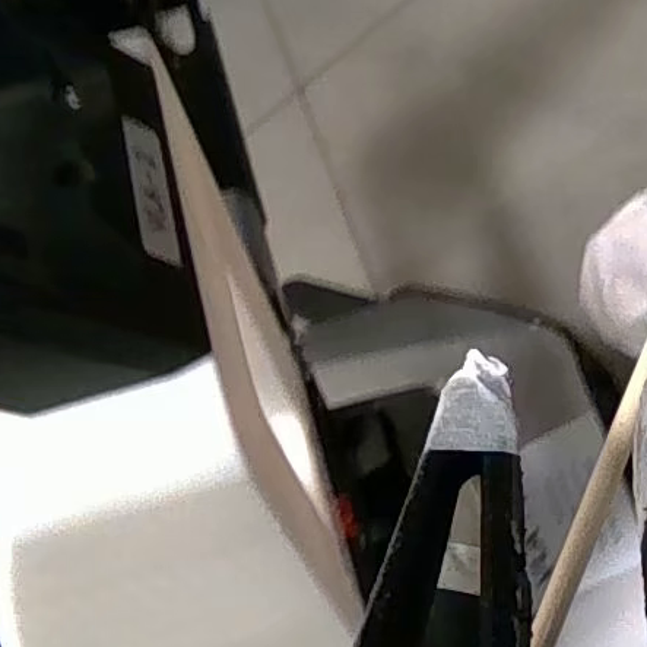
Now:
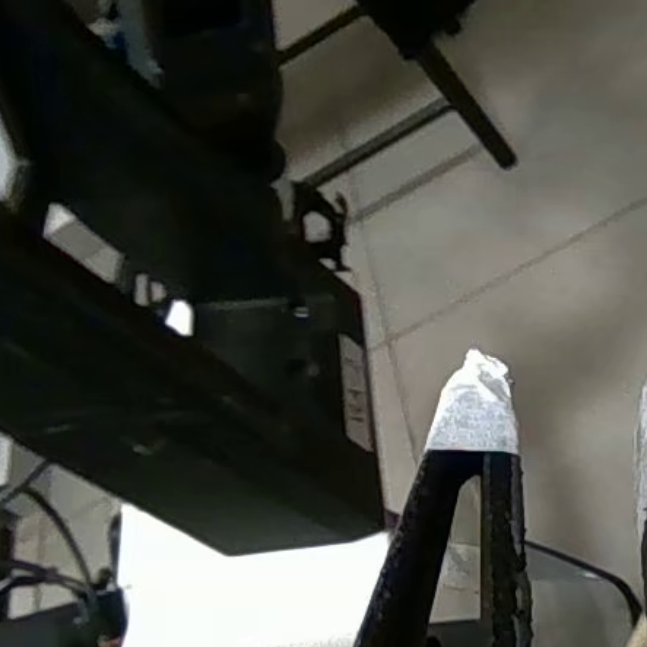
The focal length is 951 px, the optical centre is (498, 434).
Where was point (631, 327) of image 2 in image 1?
[557, 37]
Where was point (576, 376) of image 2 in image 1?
[500, 101]
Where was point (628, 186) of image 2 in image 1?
out of view
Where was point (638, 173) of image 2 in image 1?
out of view
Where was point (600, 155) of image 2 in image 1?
out of view
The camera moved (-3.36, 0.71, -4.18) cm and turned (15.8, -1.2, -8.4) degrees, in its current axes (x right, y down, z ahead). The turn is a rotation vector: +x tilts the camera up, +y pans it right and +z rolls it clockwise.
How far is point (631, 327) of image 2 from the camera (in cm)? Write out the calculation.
Same point in image 1: (557, 37)
Lens distortion: small
Corrected for the turn = (557, 37) rotated by (-15.8, 1.2, 8.4) degrees = (607, 331)
Parallax in x = 607 - 631 = -24 px
Pixels from centre = 607 - 498 = 109 px
Depth = (focal length × move right - pixels from centre × move ahead) / parallax = (951 × (-3.36) - 109 × (-4.18)) / (-24) = (-3195.36 - (-455.62)) / (-24) = -2739.74 / (-24) = 114.2 cm
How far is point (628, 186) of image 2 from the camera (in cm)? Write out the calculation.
Same point in image 1: out of view, so can't triangulate
Depth by eye ≈ 125.3 cm
